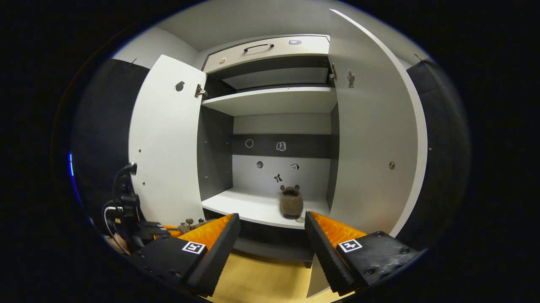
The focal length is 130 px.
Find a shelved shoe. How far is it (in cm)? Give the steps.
Pixel: (291, 202)
Endpoints: (279, 202), (303, 202)
Size in the image = 303 - 279 = 24 px
Physical size ≈ 8.1 cm
Depth = focal length * physical size / size in the image = 130 * 8.1 / 24 = 43.9 cm
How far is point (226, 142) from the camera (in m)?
0.662
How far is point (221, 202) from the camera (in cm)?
49.2
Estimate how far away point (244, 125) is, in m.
0.704
